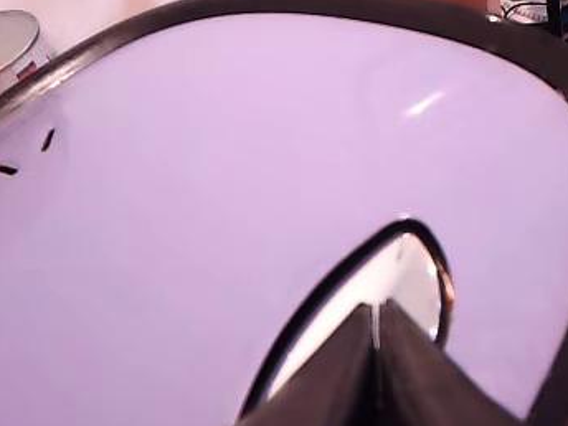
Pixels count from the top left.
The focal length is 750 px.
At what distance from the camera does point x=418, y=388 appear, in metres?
0.099 metres

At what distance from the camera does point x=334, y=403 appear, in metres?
0.097 metres

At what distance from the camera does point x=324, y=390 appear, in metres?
0.100 metres

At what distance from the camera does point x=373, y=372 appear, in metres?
0.116 metres

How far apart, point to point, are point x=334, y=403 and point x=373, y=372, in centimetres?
2.0 centimetres

